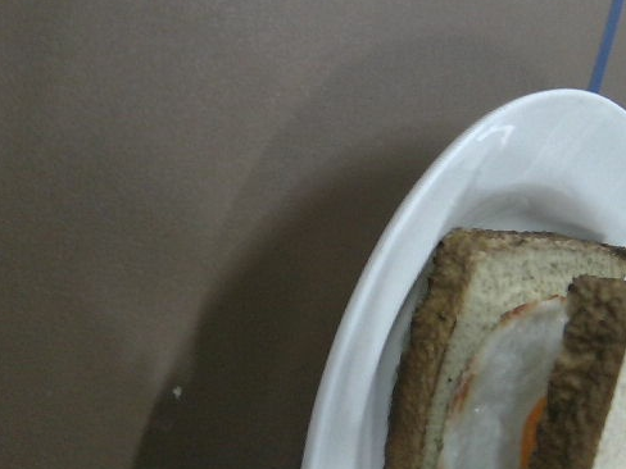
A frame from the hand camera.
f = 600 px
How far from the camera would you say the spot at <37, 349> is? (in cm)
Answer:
12.4 centimetres
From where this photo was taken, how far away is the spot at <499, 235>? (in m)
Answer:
0.177 metres
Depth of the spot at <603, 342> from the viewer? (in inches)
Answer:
6.2 inches
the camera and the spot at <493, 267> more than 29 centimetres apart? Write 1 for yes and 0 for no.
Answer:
0
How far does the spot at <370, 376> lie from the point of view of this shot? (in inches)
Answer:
5.7 inches
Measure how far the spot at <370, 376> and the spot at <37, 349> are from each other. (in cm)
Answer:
7.4 centimetres
